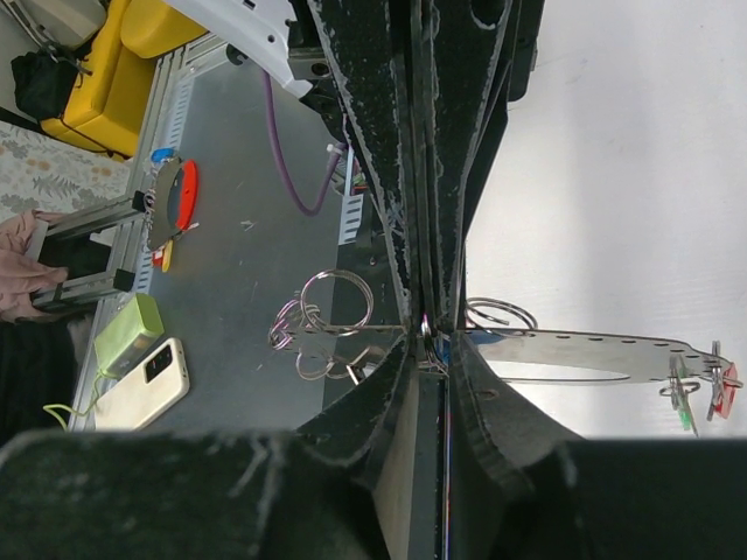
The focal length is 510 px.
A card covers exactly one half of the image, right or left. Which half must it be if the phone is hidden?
left
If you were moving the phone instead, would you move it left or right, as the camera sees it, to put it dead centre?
right
